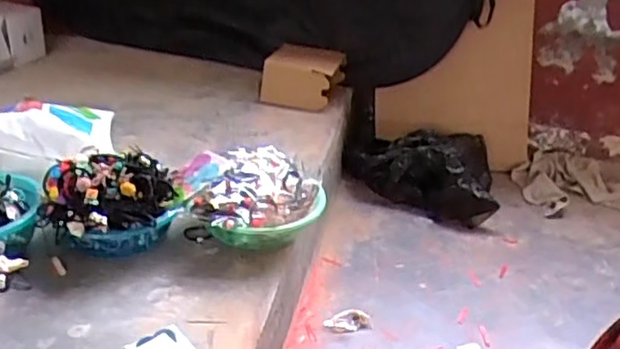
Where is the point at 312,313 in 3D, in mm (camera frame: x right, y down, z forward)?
(4, 272, 1243)

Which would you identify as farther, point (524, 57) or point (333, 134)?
point (524, 57)

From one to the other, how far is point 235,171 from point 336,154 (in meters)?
0.544

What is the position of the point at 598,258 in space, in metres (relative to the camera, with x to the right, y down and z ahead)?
(0.674, 0.196, 1.481)

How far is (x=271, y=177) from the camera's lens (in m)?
1.086

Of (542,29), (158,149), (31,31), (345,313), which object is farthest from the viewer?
(31,31)

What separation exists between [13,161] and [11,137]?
45 millimetres

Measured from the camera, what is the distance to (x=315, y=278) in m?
1.358

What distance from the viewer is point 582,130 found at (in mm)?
1901

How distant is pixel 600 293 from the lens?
1.373 m

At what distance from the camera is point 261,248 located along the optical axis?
1.073m

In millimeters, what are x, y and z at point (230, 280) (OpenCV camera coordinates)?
(-127, 171, 1018)

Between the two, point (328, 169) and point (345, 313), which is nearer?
point (345, 313)

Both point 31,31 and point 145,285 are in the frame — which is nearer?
point 145,285

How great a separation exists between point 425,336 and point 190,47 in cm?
132.2

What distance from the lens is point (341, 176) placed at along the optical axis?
1697 mm

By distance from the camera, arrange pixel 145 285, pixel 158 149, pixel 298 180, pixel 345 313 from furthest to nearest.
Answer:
pixel 158 149, pixel 345 313, pixel 298 180, pixel 145 285

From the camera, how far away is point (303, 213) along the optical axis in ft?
3.451

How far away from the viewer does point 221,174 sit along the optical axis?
1.079 metres

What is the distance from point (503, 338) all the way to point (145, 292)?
683 mm

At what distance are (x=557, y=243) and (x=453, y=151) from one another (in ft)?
1.081

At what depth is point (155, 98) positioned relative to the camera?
5.744 ft

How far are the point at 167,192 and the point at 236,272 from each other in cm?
17.3
